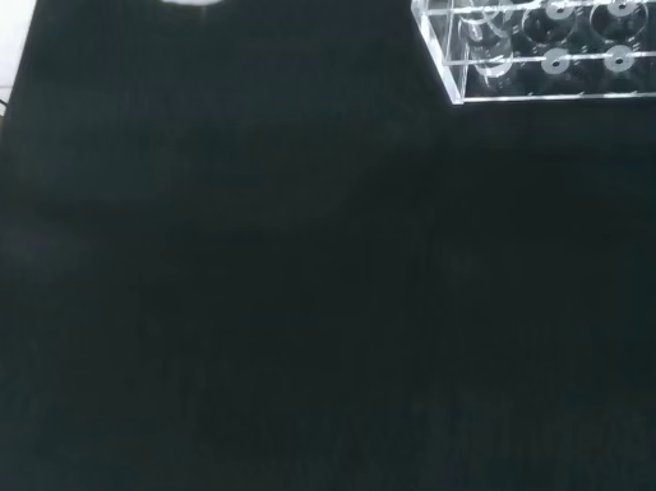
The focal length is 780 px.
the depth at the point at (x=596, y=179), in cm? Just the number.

30.2

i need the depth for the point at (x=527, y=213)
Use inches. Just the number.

12.1

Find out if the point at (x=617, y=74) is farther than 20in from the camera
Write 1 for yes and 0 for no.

0

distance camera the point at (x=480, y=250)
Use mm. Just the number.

310

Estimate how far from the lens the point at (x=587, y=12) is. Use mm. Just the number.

298

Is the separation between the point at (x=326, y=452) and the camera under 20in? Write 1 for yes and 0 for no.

1

